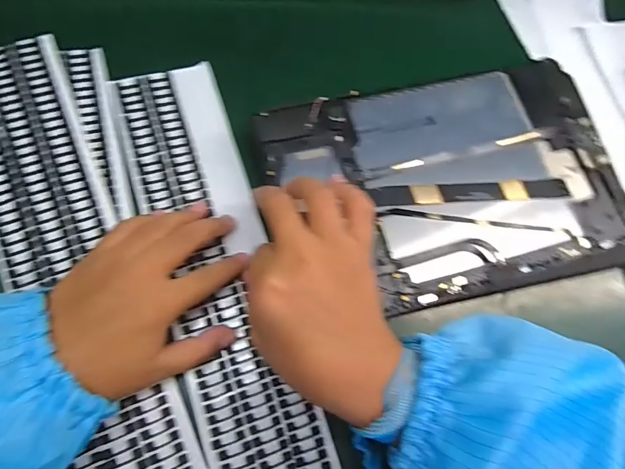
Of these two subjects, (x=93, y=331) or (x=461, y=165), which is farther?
(x=461, y=165)

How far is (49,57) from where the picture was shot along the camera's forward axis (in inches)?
10.78

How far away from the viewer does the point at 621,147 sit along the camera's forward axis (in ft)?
1.122

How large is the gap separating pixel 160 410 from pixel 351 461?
11.7 cm

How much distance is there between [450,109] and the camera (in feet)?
0.956

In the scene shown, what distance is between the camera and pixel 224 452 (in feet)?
0.698

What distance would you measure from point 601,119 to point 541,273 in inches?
6.85

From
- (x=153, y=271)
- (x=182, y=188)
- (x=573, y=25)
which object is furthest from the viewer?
(x=573, y=25)

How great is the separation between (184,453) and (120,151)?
19.9 cm

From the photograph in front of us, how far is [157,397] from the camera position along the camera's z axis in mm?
214

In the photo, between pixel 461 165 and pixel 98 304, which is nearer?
pixel 98 304

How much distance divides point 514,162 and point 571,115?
6.2cm

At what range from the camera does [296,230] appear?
7.80 inches

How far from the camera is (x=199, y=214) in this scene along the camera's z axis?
0.244m

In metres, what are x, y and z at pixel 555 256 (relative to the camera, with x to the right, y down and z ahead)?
(0.158, 0.016, 0.264)

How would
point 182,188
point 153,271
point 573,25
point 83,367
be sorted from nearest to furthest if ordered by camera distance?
1. point 83,367
2. point 153,271
3. point 182,188
4. point 573,25

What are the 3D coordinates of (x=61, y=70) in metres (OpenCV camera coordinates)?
(-0.177, -0.114, 0.273)

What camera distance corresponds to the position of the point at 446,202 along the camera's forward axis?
0.265m

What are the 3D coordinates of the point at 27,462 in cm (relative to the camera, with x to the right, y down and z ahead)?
(-12.3, 9.8, 15.2)

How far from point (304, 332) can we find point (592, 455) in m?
0.133

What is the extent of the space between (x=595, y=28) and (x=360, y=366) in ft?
1.249

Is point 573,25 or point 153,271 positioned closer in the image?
point 153,271

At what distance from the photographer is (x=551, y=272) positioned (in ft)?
0.862
